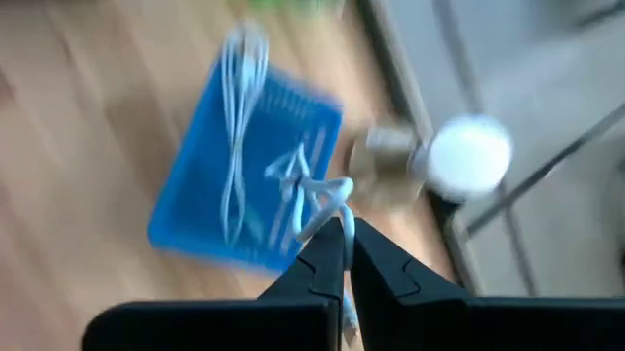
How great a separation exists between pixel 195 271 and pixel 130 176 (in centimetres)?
9.9

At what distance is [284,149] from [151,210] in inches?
4.97

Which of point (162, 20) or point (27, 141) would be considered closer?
point (27, 141)

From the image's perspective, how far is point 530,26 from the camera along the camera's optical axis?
1958mm

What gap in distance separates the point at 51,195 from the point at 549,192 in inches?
95.21

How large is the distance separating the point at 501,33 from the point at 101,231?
2198 millimetres

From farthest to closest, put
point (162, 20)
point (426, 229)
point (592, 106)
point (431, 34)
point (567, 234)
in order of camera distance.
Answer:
point (592, 106), point (567, 234), point (431, 34), point (426, 229), point (162, 20)

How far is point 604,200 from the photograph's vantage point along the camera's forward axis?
227.8 centimetres

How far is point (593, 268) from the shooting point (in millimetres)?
2180

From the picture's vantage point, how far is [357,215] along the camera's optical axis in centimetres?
36.4

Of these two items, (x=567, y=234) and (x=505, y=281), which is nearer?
(x=505, y=281)

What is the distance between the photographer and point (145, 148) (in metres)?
0.273

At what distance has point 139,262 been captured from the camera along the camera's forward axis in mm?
266

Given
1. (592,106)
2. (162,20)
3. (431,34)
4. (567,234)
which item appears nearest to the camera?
(162,20)

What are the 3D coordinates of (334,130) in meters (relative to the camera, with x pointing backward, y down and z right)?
(-0.291, -0.041, 0.020)

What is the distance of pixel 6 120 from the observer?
0.232 meters

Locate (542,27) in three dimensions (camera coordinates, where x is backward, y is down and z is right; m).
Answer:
(-2.018, -0.962, 1.489)

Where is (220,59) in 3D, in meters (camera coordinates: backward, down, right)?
(-0.248, -0.090, -0.071)

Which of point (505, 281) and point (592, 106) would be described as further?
point (592, 106)

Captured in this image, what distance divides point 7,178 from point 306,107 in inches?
9.08

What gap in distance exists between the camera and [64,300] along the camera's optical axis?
0.242m

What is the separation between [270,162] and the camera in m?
0.297

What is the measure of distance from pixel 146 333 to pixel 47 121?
28.2 cm
